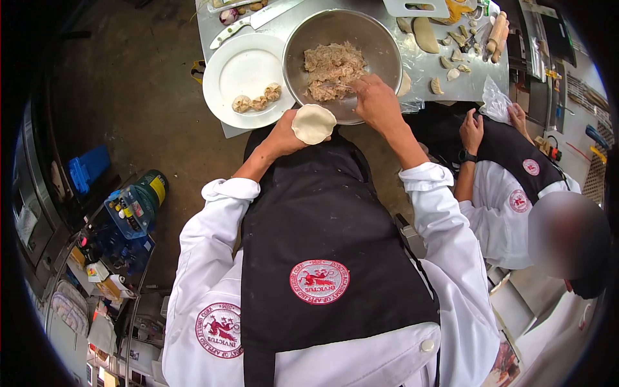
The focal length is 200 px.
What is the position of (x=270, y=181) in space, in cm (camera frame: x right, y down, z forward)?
(-10.2, -2.8, 41.3)

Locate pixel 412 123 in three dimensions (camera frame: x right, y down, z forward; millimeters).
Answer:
(523, -393, 965)

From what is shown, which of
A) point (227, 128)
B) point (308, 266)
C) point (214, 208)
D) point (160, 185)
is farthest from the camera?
point (160, 185)

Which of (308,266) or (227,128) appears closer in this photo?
(308,266)

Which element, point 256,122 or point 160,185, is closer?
point 256,122

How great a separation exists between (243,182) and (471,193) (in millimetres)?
693

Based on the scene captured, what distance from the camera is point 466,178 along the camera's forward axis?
0.510m

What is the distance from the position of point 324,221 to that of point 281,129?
0.666 feet

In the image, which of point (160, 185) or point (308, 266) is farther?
point (160, 185)

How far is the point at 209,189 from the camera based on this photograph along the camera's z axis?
1.143 feet

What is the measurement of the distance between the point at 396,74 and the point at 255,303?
0.521 meters

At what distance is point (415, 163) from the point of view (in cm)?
34.3

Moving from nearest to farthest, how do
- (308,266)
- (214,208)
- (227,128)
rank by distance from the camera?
(308,266)
(214,208)
(227,128)

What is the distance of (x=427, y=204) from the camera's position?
0.330m

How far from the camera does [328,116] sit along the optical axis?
37.7cm

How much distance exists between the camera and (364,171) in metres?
0.558

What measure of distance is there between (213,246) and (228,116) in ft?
1.106

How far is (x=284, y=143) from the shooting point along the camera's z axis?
0.371 metres

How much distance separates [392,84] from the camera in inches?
16.19

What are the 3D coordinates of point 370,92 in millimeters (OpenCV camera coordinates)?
(96, -189, 324)

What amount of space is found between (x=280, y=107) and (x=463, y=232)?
496 millimetres

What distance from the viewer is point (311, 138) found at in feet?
1.251

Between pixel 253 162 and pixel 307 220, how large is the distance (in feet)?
0.595
